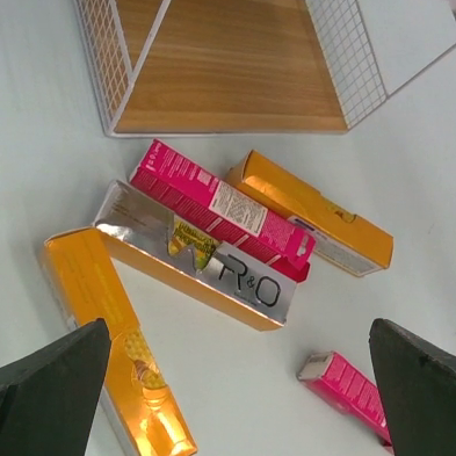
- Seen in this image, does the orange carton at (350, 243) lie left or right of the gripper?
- right
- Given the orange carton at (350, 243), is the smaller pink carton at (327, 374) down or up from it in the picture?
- down
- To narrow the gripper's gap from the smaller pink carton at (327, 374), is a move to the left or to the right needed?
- right
